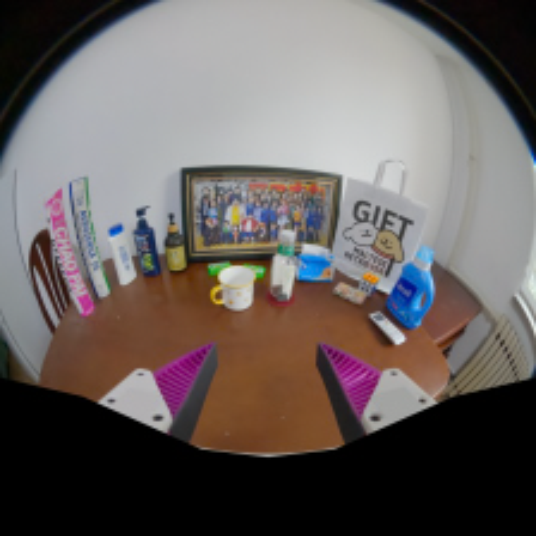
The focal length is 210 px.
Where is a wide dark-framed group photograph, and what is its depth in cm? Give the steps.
Position in the image: (262, 209)
Edges: (261, 169), (265, 255)
Size in pixels = √((265 − 261)² + (255 − 169)²) = 86 px
Real size ≈ 31.9 cm
Distance from the camera = focal length × real size / size in pixels = 210 × 31.9 / 86 = 77.9 cm
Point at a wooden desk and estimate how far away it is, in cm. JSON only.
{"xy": [264, 360], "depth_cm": 42.4}
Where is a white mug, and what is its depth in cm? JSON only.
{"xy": [235, 288], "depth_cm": 50.3}
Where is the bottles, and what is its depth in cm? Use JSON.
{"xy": [147, 245], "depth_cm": 57.9}
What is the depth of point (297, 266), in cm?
67.5
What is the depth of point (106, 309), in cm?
47.1
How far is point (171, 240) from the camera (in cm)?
61.3
